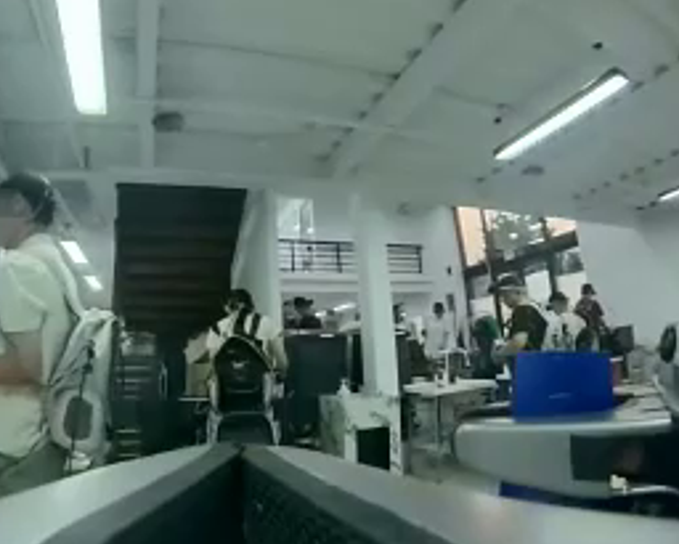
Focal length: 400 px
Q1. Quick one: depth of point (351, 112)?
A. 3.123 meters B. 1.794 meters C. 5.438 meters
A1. A. 3.123 meters

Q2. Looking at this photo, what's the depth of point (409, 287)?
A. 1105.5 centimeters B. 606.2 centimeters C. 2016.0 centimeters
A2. B. 606.2 centimeters

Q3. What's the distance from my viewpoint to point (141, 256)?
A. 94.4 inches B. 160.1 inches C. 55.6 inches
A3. B. 160.1 inches

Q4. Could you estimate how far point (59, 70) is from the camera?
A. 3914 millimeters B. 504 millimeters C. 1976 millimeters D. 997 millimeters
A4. C. 1976 millimeters

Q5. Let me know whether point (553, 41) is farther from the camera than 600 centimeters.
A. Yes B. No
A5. B. No

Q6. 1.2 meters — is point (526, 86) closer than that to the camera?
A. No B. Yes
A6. A. No

